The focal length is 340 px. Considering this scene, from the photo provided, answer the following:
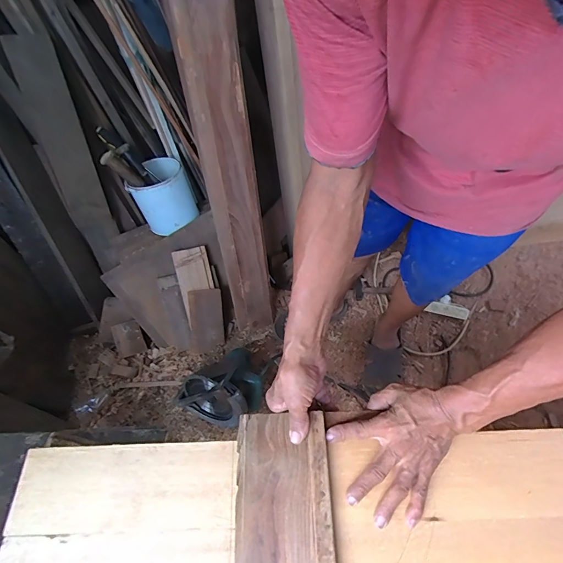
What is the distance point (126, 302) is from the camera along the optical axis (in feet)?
3.848

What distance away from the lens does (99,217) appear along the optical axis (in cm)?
117.3

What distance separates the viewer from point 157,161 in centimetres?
111.5

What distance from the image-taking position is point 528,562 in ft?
1.336

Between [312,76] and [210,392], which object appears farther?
[210,392]

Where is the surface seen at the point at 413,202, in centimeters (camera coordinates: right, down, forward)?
(23.5, -14.2, 61.3)

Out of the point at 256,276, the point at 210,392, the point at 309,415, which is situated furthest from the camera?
the point at 256,276

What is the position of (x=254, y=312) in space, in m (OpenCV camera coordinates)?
(-0.090, 0.103, 1.159)

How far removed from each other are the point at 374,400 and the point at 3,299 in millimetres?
1124

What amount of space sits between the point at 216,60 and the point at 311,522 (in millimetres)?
824

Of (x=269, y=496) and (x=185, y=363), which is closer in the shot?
(x=269, y=496)

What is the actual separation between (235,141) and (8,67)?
0.474 meters

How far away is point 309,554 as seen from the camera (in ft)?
1.322

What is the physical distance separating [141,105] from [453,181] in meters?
0.917

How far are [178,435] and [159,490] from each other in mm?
609

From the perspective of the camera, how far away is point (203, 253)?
3.769 feet

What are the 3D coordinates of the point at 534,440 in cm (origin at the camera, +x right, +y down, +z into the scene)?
(34.5, 21.7, 46.8)

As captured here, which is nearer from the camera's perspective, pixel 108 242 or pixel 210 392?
pixel 210 392

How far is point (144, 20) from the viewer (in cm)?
99.1

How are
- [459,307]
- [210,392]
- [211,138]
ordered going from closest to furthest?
[211,138] → [210,392] → [459,307]

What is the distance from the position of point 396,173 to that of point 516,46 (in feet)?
1.209

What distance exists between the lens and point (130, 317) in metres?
1.213

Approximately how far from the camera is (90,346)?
1262 millimetres
